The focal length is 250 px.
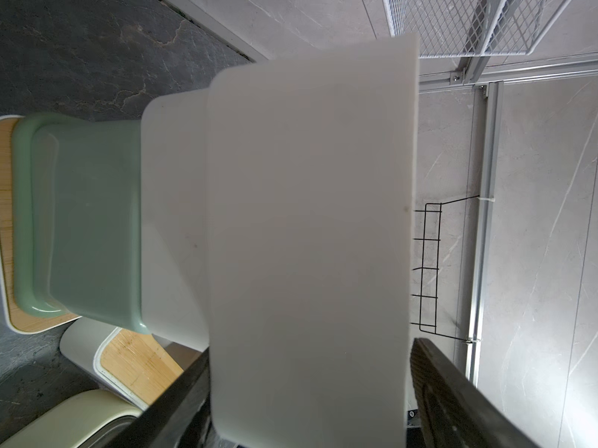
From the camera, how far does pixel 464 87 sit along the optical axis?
1.926 ft

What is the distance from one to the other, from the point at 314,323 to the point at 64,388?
0.338 m

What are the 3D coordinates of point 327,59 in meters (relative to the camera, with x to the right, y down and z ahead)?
(0.008, -0.042, 0.066)

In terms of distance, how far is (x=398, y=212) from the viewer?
0.063 meters

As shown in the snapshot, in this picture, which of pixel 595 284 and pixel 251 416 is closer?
pixel 251 416

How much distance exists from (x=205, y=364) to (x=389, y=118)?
0.090 meters

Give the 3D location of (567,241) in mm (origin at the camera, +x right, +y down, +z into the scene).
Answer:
(645, 40, 544)

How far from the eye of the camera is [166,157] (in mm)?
120

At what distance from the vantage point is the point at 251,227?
78 mm

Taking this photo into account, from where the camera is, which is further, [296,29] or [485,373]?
[485,373]

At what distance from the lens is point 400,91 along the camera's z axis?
0.197ft

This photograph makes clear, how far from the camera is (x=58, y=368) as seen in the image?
10.80 inches

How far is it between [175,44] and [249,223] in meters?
0.382

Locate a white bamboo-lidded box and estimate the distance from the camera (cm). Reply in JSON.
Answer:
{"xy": [313, 232], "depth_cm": 7.2}

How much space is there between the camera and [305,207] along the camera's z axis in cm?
7.1

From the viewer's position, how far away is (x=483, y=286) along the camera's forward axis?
24.85 inches

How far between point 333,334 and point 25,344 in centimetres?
31.8

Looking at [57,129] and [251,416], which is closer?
[251,416]
